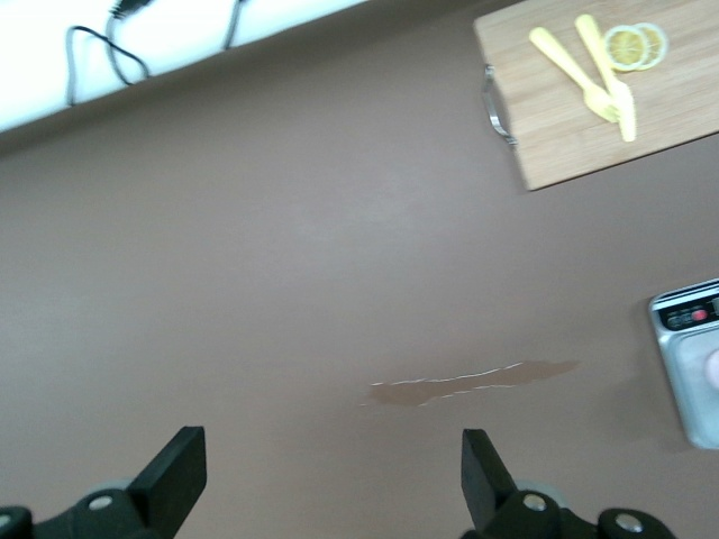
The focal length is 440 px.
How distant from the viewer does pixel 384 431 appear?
1.980 ft

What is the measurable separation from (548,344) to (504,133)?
0.287 meters

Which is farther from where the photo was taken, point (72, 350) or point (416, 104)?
point (72, 350)

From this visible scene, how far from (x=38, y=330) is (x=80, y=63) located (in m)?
0.391

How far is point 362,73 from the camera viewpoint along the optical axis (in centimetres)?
59.7

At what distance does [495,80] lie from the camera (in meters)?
0.574

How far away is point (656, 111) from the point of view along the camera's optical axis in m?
0.548

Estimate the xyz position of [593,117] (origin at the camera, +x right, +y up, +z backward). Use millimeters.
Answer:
(297, 203, -557)

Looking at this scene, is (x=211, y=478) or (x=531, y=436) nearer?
(x=531, y=436)

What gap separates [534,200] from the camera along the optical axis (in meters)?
0.578

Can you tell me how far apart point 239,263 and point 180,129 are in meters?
0.212

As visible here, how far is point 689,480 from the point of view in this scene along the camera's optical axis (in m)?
0.565

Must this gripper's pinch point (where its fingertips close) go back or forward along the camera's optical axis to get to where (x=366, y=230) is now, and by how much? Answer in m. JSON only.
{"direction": "forward", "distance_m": 0.437}

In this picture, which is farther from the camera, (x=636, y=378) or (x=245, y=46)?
(x=245, y=46)

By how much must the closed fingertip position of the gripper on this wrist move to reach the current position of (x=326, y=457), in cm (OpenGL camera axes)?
(-4.1, -19.6, -44.8)

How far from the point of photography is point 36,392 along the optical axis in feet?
2.148

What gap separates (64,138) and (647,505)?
967mm

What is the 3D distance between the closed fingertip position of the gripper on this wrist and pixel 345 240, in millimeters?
453

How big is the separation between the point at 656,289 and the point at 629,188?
137 millimetres

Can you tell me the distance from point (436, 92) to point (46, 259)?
0.620 meters

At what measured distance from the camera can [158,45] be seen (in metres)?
0.543

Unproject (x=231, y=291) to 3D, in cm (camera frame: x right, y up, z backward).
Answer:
(-18.7, -2.4, -62.1)

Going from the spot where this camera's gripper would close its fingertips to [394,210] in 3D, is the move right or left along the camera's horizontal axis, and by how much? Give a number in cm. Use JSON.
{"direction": "right", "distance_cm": 5.4}

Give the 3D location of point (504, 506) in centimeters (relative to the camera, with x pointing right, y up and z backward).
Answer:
(3.4, -5.6, -10.4)

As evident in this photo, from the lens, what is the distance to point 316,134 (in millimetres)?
605
